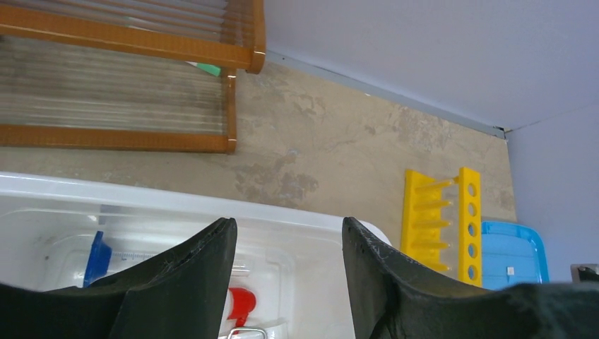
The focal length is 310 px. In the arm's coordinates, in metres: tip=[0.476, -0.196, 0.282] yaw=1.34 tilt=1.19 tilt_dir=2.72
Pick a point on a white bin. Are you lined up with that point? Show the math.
White bin: at (55, 210)
Spot straight below the gripper: (203, 247)
Offset right in the image ≈ -0.122 m
Offset up in the image ≈ 0.015 m
Image right, in the arm's axes = (cos(yaw), sin(yaw)) = (cos(1.34), sin(1.34)) = (0.229, 0.973)
Image up, in the arm's axes = (-sin(yaw), cos(yaw)) = (-0.973, 0.229)
Move = offset right · image right + offset up · image up = -0.122 · (0.229, 0.973) + 0.015 · (-0.973, 0.229) = (-0.043, -0.115) m
New position = tip + move = (0.476, -0.196) + (-0.043, -0.115) = (0.433, -0.311) m
Distance to move = √((-0.043)² + (-0.115)²) = 0.123 m
Lined up (within 0.02 m)? 0.123 ≥ 0.02, so no
